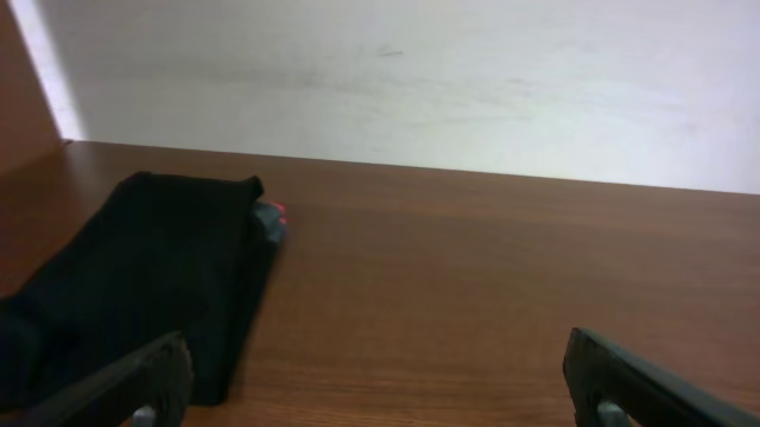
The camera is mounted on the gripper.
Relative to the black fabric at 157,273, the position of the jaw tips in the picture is lower.
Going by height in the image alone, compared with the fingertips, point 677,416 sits lower.
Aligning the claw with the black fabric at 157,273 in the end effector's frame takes 18 centimeters left and 11 centimeters down.
